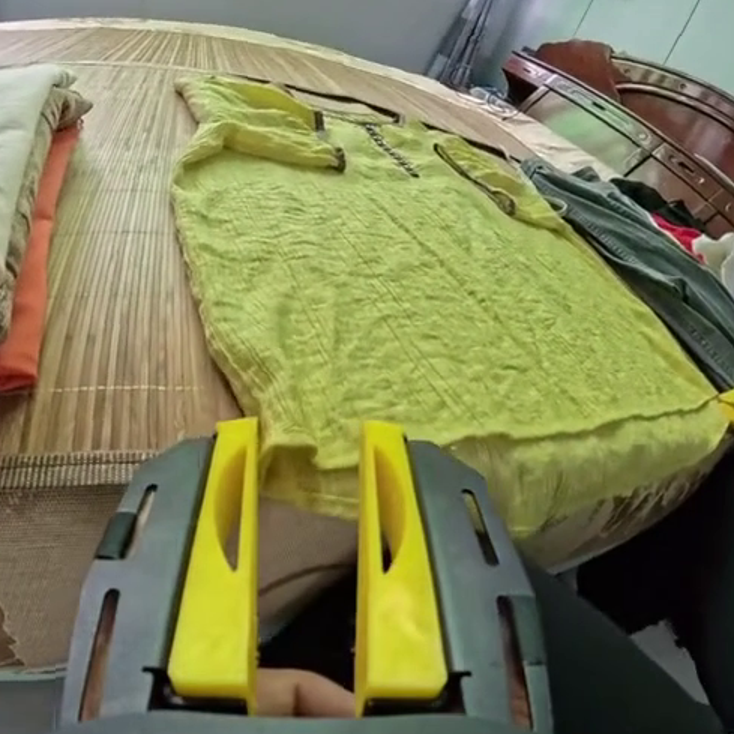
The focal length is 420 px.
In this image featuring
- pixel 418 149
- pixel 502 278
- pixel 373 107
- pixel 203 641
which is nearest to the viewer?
pixel 203 641

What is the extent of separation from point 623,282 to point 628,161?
4.102 ft

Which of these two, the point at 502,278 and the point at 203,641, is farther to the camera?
the point at 502,278

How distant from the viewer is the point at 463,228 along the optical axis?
0.518m

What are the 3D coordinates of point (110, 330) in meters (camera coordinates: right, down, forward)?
(-0.145, -0.025, 0.215)

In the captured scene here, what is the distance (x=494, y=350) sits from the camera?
1.159 ft

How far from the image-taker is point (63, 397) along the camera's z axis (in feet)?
0.576

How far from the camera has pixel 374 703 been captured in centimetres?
5.5

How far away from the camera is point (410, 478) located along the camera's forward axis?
0.101 meters

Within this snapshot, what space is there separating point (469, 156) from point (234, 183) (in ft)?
1.867

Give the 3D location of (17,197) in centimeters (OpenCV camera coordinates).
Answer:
(-16.7, -9.3, 15.7)

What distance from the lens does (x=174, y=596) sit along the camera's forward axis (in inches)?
2.47

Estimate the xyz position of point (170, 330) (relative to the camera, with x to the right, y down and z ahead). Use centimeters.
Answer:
(-11.4, -2.4, 23.2)

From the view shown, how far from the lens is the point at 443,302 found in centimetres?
37.5

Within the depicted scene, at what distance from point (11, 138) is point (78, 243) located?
10.1 cm

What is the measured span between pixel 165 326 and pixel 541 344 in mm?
325

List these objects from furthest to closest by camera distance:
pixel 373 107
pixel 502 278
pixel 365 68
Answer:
pixel 365 68 → pixel 373 107 → pixel 502 278

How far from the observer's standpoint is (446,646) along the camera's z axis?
6.3 centimetres

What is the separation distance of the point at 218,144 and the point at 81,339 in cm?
31.0

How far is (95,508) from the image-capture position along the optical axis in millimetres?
161

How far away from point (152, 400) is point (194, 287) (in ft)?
0.326

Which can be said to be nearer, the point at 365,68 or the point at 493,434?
the point at 493,434

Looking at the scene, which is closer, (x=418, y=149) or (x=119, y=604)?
(x=119, y=604)
